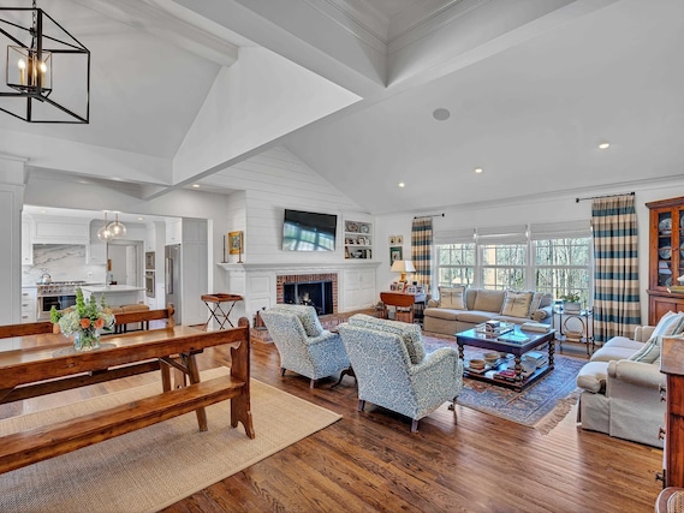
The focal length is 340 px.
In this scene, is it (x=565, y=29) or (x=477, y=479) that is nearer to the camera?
(x=477, y=479)

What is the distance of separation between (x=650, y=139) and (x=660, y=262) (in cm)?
169

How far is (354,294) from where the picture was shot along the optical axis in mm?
8368

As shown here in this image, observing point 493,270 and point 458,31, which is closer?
point 458,31

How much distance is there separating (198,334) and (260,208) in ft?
14.4

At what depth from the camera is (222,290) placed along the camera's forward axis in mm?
6827

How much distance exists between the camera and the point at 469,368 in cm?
397

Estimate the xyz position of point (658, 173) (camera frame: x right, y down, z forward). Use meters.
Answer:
(4.44, -1.17, 4.93)

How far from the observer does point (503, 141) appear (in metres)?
4.98

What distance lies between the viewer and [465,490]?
2.07 meters

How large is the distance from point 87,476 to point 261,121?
2.93 m

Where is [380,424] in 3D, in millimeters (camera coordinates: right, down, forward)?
(318, 1408, 2873)

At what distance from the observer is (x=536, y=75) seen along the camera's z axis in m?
3.74

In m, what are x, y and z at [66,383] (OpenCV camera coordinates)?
(-2.09, 0.97, 2.55)

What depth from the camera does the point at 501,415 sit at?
121 inches

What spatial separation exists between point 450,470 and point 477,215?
5.67m

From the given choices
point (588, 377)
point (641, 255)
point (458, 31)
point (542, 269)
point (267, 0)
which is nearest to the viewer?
point (267, 0)

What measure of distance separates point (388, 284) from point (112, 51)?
273 inches

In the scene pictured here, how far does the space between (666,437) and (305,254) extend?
20.4ft

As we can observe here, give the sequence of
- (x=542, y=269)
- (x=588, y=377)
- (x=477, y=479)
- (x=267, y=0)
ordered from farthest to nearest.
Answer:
(x=542, y=269) → (x=588, y=377) → (x=477, y=479) → (x=267, y=0)

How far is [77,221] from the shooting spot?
7.83 metres

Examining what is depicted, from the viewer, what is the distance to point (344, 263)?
8.02 m

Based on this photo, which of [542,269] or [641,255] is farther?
[542,269]
